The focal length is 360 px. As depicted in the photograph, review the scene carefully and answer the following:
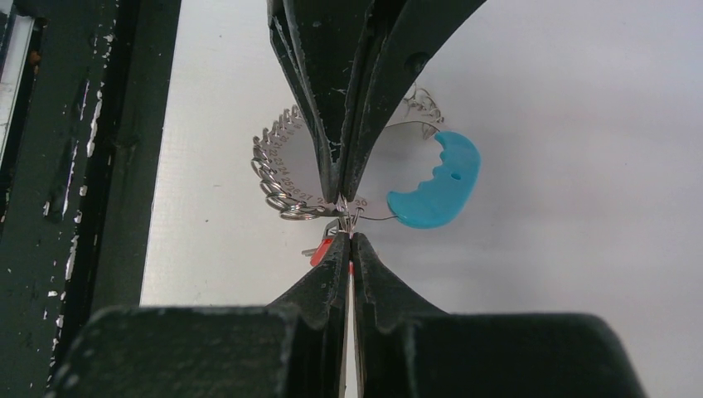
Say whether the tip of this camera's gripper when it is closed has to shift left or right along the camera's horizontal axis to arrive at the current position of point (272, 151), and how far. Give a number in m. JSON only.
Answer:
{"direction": "left", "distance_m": 0.045}

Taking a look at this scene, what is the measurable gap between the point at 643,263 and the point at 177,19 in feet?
1.480

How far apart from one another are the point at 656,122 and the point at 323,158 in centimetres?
40.1

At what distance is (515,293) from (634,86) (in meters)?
0.266

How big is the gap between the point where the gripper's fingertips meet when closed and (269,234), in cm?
11.9

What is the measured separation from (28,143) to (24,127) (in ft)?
0.040

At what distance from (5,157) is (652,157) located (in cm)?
53.6

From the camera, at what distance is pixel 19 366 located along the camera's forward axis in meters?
0.204

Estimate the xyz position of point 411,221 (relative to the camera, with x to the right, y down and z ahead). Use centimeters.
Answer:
(2.8, 1.1, 17.5)

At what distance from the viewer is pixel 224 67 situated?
0.270 metres

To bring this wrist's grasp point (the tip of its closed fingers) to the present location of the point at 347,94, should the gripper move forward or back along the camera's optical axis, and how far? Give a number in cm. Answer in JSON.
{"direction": "back", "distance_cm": 3.8}

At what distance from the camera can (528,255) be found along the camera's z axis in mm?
298

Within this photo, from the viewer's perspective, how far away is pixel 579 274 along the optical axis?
1.005ft

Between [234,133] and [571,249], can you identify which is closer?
[234,133]

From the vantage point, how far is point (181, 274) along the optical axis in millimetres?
235

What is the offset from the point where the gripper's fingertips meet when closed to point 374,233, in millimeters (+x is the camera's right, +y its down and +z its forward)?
(17, 9, 122)

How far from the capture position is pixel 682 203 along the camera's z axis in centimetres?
35.0

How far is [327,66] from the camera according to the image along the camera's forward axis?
10.1 centimetres

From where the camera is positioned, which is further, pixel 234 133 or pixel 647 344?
pixel 647 344

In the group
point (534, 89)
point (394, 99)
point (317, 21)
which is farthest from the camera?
point (534, 89)

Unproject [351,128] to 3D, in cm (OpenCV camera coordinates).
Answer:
(-0.1, -2.5, 12.5)

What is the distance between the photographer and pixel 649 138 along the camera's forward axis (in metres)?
0.358

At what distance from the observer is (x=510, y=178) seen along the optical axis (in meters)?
0.310

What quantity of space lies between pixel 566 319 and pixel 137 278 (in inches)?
10.62

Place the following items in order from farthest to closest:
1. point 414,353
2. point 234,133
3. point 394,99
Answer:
point 234,133, point 394,99, point 414,353

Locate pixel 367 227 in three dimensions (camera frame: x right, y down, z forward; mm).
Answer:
(10, 21, 271)

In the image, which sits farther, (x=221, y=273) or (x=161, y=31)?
(x=161, y=31)
